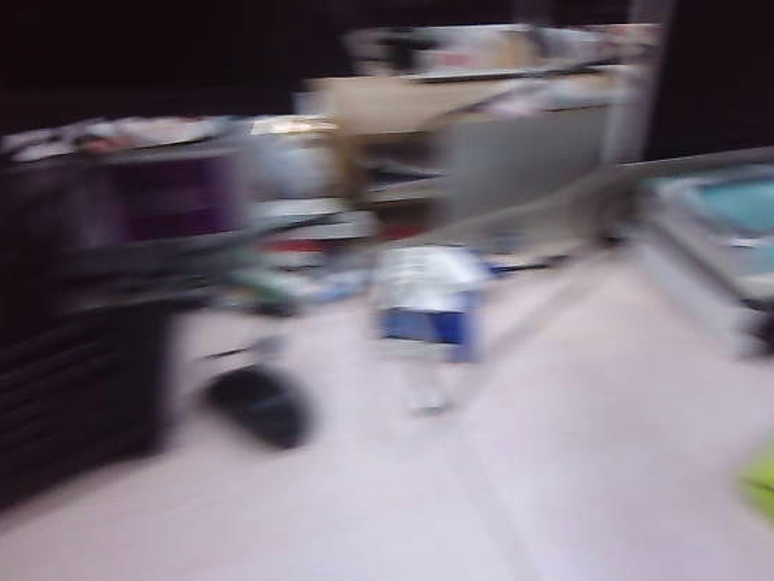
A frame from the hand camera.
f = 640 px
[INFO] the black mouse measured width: 5.7 cm.
